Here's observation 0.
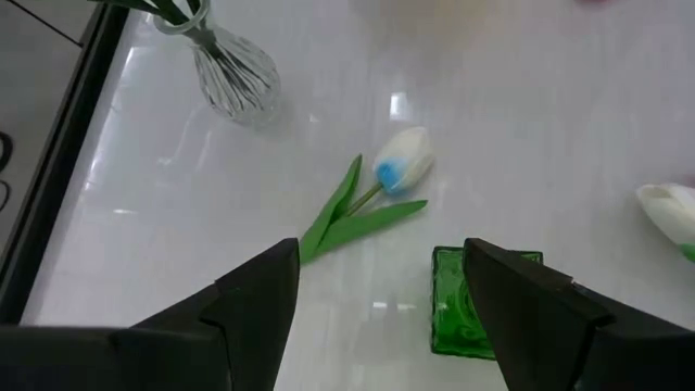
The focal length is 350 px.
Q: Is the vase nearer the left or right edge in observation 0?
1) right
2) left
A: 2)
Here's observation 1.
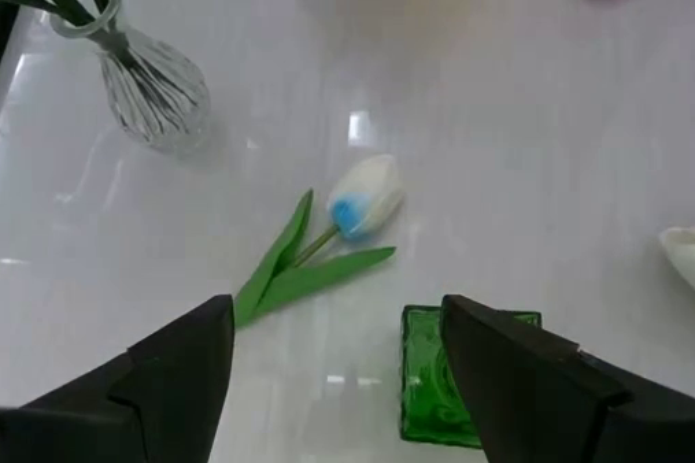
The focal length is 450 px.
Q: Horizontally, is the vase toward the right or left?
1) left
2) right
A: 1)
